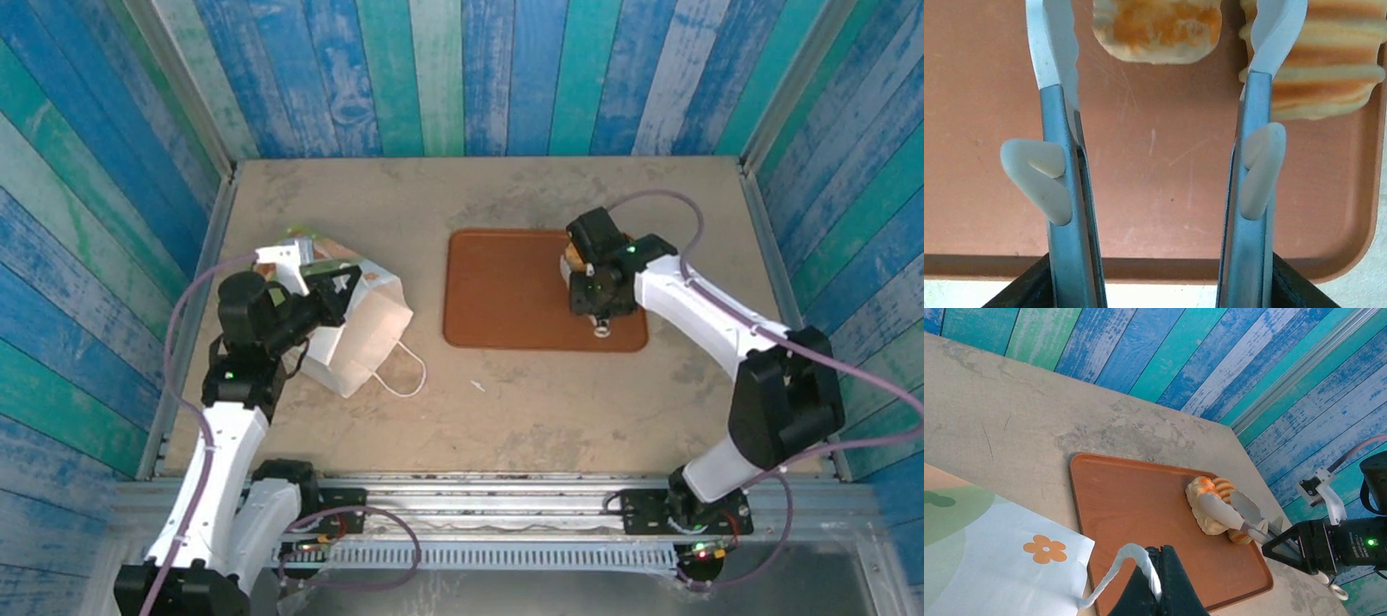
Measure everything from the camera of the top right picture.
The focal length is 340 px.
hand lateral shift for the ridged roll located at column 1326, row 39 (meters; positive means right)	0.071
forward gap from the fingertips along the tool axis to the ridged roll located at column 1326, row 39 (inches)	3.1
